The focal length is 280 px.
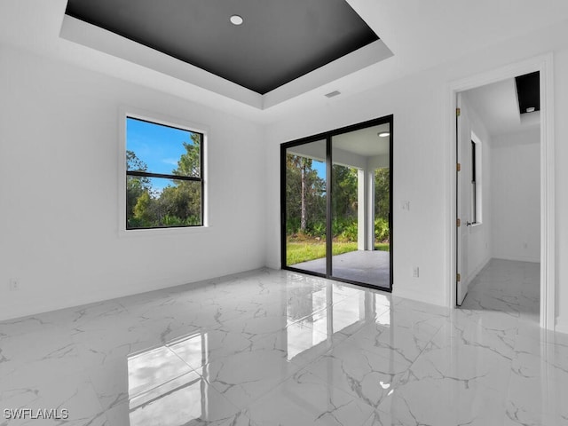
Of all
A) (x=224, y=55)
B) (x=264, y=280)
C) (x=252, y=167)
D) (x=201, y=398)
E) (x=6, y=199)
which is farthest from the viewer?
(x=252, y=167)

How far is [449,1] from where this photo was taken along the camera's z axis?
2.18 meters

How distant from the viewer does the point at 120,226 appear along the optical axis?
3422 millimetres

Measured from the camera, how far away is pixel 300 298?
132 inches

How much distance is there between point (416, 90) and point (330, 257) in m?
2.47

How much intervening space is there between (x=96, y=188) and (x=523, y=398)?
408 cm

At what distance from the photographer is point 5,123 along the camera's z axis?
2719 millimetres

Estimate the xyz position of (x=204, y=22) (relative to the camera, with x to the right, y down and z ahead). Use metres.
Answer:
(-0.78, -1.87, 2.79)

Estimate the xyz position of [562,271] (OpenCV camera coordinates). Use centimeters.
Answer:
(239, 50, 244)

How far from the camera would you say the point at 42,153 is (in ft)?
9.54

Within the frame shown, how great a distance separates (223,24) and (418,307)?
3546mm

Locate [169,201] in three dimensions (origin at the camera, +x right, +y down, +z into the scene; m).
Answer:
(-1.59, -0.17, 3.97)

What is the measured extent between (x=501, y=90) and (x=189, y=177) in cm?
441

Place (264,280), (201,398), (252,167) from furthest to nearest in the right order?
1. (252,167)
2. (264,280)
3. (201,398)

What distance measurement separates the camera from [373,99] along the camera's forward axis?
365 cm

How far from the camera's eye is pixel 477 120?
4586 mm

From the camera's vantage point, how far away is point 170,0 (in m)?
2.50

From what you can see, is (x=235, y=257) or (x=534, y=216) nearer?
(x=235, y=257)

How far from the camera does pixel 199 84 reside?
3.63 meters

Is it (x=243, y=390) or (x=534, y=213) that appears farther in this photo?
(x=534, y=213)

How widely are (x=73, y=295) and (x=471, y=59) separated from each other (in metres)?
4.87

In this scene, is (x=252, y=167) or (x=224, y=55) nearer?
(x=224, y=55)

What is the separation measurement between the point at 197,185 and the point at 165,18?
83.7 inches
